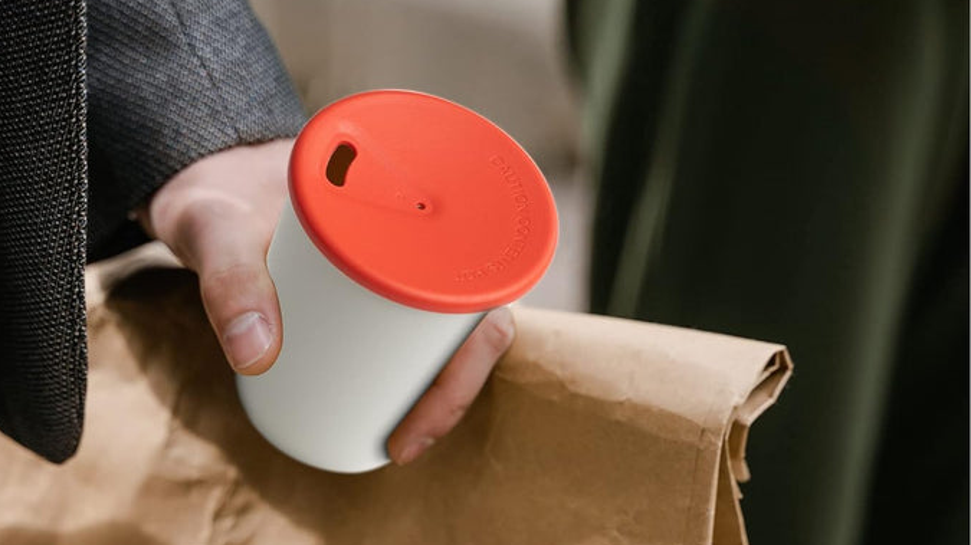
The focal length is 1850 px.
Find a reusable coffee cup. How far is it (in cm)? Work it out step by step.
Pixel: (389, 266)
Edges: (297, 456), (463, 108)
Size in the image = √((463 − 297)² + (456 − 108)²) = 386 px
True size ≈ 12.3 cm
Depth = focal length × true size / size in the image = 1850 × 12.3 / 386 = 59.0 cm
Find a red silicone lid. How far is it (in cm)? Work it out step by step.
Pixel: (422, 200)
Edges: (298, 140), (548, 260)
Size in the image = √((548 − 298)² + (260 − 140)²) = 277 px
True size ≈ 8.7 cm
Depth = focal length × true size / size in the image = 1850 × 8.7 / 277 = 58.1 cm
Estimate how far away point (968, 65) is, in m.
0.78
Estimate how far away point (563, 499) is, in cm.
63.6
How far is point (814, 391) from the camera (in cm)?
84.6
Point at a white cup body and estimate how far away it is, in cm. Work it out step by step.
Pixel: (343, 358)
Edges: (288, 200), (351, 470)
Size in the image = √((351 − 288)² + (470 − 200)²) = 277 px
True size ≈ 9.1 cm
Depth = focal length × true size / size in the image = 1850 × 9.1 / 277 = 60.8 cm
